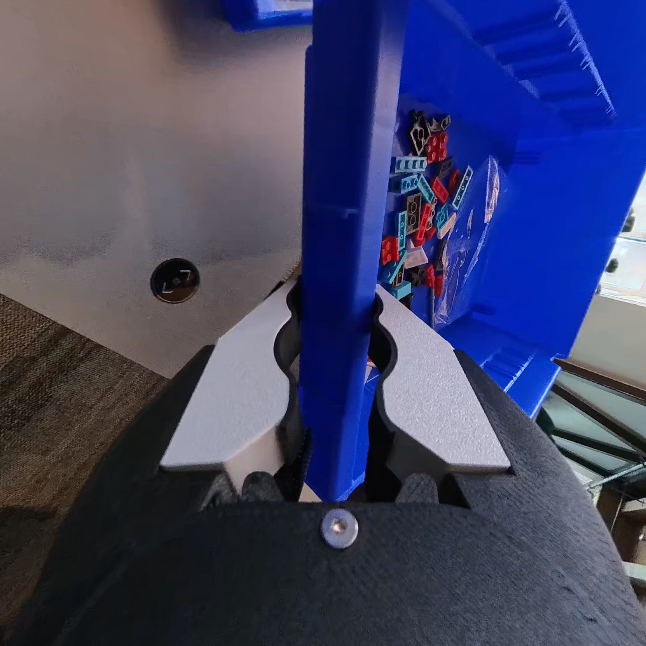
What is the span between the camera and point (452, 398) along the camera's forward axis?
0.256 feet

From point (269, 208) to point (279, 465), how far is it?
24.3 centimetres

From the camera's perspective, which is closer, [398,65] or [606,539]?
[606,539]

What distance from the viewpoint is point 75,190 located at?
0.596 feet

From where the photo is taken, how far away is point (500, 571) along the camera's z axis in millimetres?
46

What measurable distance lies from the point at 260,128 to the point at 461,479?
0.887 ft

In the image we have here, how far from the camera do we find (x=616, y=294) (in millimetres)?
3156

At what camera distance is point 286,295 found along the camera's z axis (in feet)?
0.387

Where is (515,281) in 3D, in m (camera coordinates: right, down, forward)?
(0.206, -0.046, 0.321)

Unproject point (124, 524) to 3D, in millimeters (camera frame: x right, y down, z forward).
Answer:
(-34, 34, 57)

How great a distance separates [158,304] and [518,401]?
0.926 feet

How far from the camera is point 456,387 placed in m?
0.081

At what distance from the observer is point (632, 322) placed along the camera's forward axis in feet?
10.724

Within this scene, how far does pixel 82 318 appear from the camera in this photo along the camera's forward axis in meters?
0.207

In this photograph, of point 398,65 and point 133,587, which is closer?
point 133,587

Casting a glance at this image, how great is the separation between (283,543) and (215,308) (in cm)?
24.4

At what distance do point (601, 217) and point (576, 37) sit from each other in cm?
20.1

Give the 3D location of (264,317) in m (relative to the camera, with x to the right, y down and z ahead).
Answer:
(-0.020, -0.002, 0.108)

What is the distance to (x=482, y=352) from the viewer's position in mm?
288

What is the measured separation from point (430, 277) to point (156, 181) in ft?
0.694
